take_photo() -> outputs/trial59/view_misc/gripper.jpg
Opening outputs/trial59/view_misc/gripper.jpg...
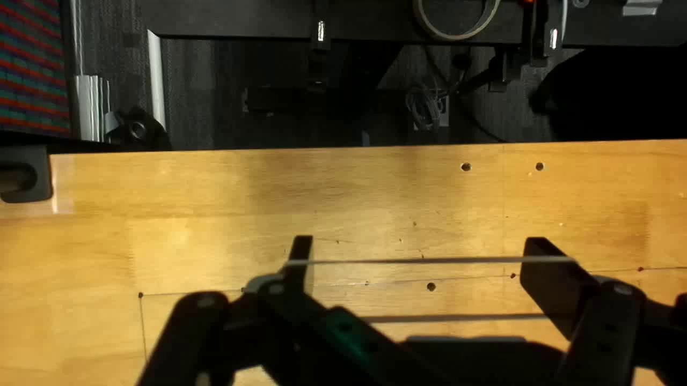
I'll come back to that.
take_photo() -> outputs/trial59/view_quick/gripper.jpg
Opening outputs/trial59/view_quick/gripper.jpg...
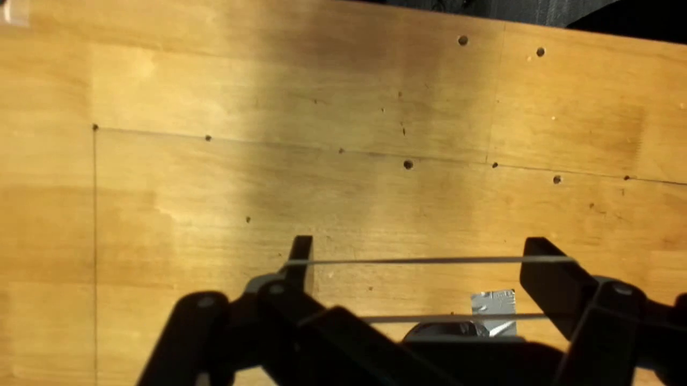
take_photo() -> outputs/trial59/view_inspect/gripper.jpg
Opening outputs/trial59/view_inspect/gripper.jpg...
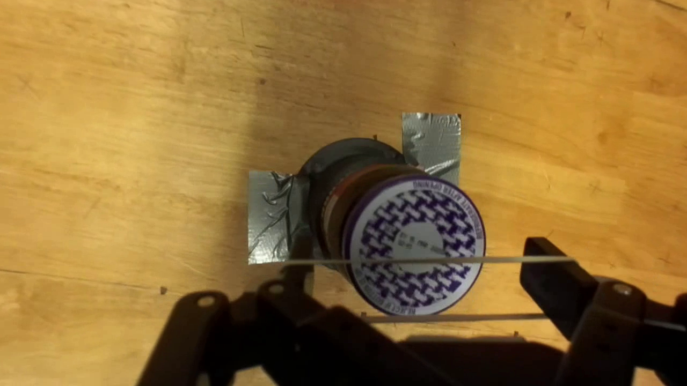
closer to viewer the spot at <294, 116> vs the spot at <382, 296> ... the spot at <382, 296>
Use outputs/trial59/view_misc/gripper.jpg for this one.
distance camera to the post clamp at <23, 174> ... 37 centimetres
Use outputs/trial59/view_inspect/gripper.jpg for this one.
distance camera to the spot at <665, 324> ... 11 centimetres
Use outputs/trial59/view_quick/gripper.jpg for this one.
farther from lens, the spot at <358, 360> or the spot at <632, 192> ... the spot at <632, 192>
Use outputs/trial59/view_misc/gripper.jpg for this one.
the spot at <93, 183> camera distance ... 39 centimetres
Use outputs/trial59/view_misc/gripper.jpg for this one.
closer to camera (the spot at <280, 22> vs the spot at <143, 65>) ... the spot at <280, 22>
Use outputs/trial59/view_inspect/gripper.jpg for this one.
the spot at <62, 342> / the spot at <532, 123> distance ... 39 centimetres
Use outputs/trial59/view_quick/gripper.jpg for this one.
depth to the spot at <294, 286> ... 12 centimetres
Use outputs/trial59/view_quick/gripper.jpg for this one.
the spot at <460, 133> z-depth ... 40 centimetres
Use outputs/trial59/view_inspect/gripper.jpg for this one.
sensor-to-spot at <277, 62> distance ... 29 centimetres
